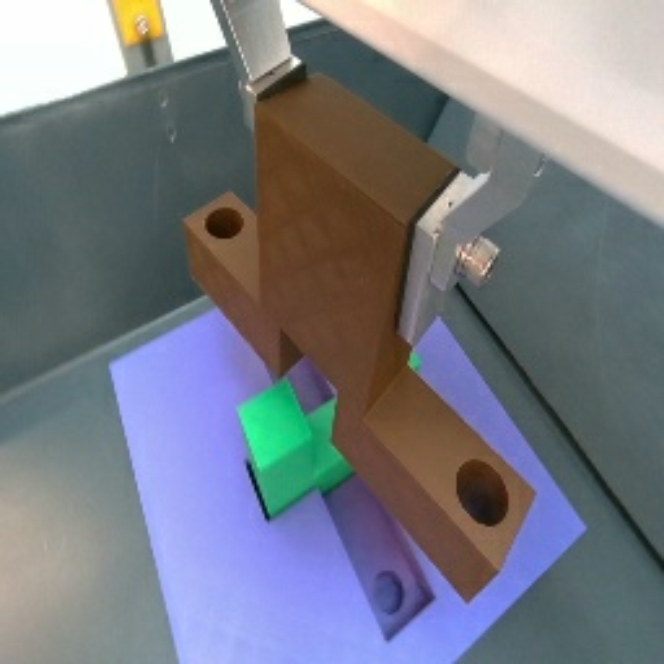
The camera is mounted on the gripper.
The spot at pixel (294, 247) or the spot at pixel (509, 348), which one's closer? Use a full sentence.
Depth-wise, of the spot at pixel (509, 348) and the spot at pixel (294, 247), the nearer is the spot at pixel (294, 247).
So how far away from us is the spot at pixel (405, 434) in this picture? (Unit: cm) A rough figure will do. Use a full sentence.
From the lens, the spot at pixel (405, 434) is about 15 cm away.
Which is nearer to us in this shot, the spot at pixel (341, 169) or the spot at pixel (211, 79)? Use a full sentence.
Between the spot at pixel (341, 169) and the spot at pixel (211, 79), the one closer to the camera is the spot at pixel (341, 169).
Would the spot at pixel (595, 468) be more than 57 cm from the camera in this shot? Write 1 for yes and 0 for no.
0
